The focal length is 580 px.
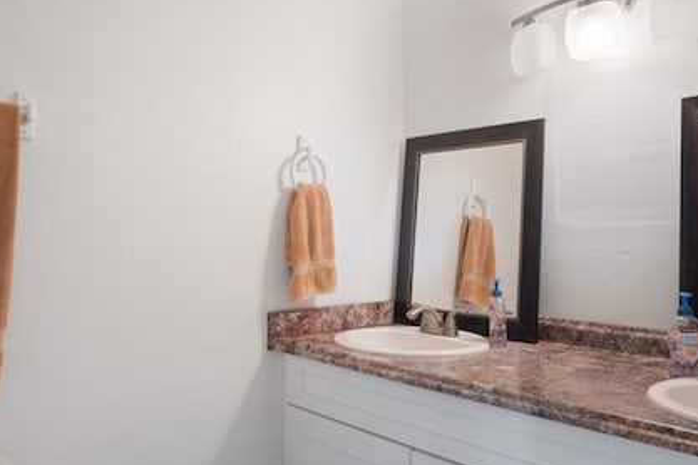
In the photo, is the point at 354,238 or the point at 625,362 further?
the point at 354,238

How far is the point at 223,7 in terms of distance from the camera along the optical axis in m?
1.80

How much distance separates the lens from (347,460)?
1.63 metres

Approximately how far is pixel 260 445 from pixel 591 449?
1084 millimetres

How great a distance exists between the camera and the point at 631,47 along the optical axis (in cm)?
170

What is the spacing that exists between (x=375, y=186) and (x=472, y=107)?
444mm

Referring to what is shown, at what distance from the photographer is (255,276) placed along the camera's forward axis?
1856mm

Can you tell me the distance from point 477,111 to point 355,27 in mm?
548

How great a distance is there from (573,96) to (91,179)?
144 centimetres

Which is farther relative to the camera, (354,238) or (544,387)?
(354,238)

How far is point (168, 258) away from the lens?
1.66 m

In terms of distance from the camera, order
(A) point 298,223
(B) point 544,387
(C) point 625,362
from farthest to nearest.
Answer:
(A) point 298,223 → (C) point 625,362 → (B) point 544,387

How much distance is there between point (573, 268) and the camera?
5.99 feet

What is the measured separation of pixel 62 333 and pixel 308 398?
0.75 meters

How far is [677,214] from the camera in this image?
161 centimetres

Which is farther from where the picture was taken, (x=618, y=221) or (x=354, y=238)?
(x=354, y=238)

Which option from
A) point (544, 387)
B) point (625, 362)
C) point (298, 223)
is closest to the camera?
point (544, 387)

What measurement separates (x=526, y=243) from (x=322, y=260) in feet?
2.13

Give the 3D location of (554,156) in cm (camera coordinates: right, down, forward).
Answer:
(64, -24, 186)

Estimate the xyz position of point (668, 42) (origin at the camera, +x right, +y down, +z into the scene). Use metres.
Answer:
(0.86, -0.51, 1.63)

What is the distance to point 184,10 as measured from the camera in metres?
1.72

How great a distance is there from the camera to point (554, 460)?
1182 millimetres

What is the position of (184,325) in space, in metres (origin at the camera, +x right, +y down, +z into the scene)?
(-0.49, 0.28, 1.70)
